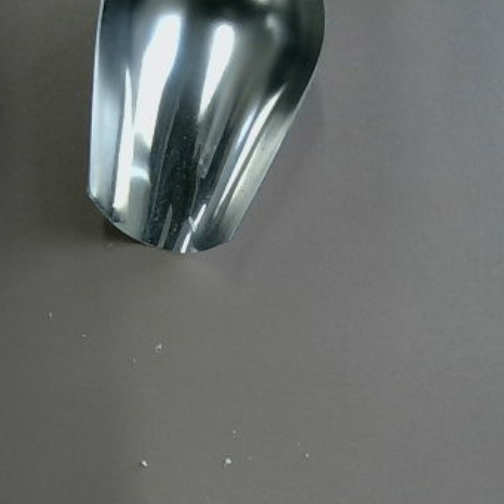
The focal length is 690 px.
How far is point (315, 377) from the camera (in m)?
0.328
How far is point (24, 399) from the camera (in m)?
0.323
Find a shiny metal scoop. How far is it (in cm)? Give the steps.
Location: (200, 95)
Endpoints: (93, 83), (302, 96)
Apparent size = √((302 − 93)² + (96 − 83)²) = 209 px
Physical size ≈ 9.3 cm
Depth = focal length × physical size / apparent size = 690 × 9.3 / 209 = 30.7 cm
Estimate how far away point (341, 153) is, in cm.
33.1
